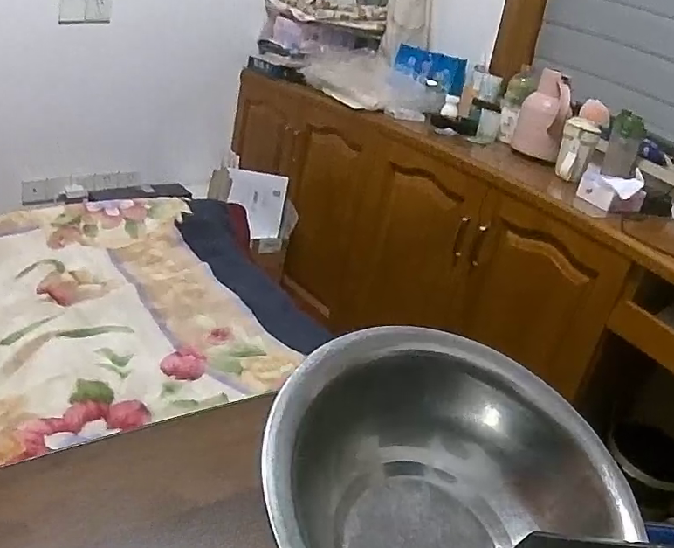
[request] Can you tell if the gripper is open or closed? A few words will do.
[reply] Can't tell from this view
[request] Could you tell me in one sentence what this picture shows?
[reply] A shiny metal bowl is in the foreground of a room with a flowery fabric cover on the left and a long wooden cabinet topped with bottles, a tissue box and other clutter.
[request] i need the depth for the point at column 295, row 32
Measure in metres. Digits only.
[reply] 2.05
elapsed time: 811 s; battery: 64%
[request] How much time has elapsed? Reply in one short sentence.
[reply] The elapsed time is 811 s.
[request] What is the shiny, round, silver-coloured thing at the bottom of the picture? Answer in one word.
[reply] Bowl
